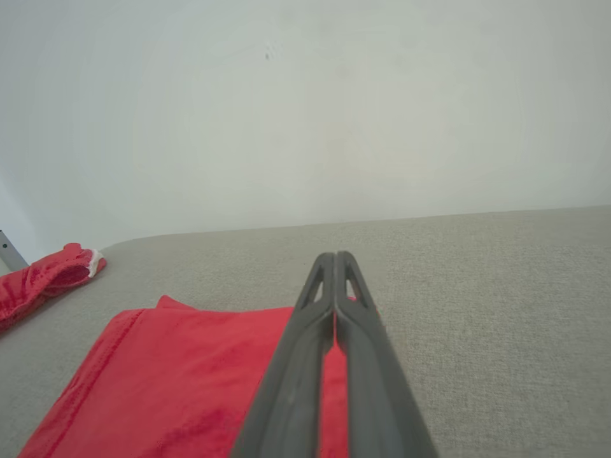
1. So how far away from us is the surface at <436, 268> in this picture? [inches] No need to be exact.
11 inches
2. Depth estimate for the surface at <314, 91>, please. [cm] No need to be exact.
53 centimeters
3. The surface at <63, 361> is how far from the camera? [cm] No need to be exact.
32 centimeters
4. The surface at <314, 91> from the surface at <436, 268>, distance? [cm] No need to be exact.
38 centimeters
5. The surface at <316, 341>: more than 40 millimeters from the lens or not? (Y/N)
Y
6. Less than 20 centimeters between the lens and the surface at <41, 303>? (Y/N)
N
